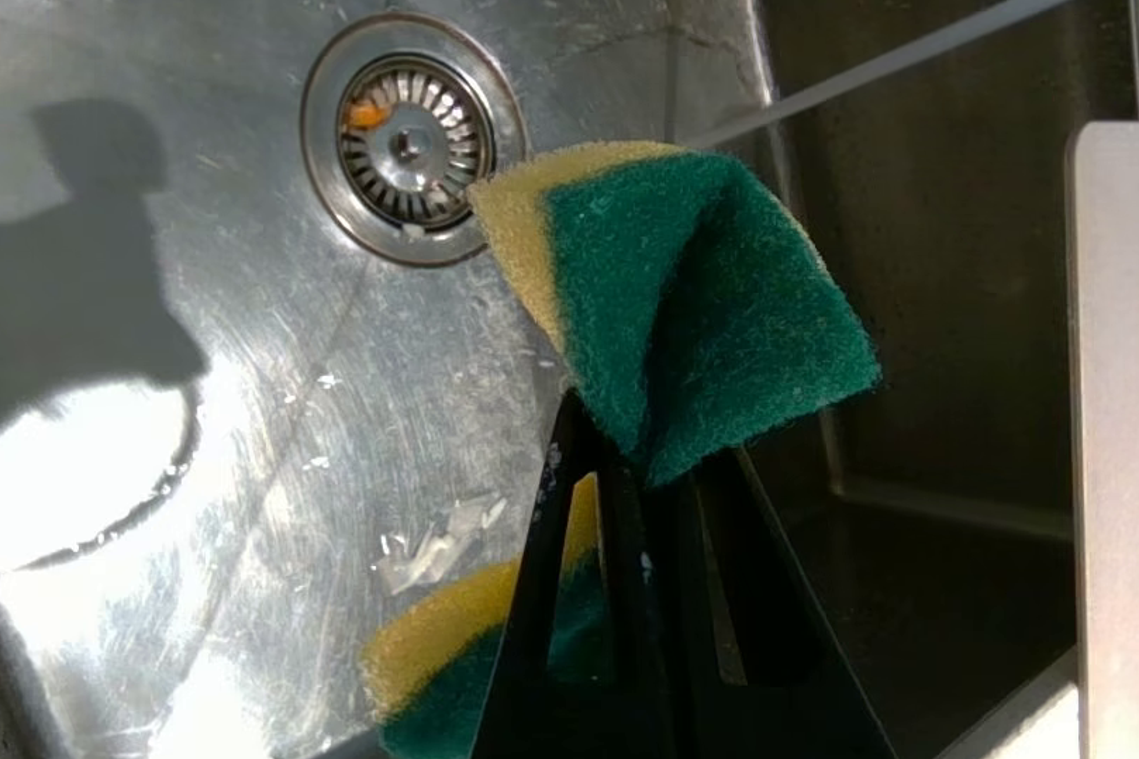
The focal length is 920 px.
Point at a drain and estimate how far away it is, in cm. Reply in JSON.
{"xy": [408, 113], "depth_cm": 44.7}
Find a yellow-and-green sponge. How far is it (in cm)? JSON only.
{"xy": [715, 247], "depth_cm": 11.9}
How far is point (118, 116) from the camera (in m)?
0.372
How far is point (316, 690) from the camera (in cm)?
42.7
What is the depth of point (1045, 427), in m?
0.496
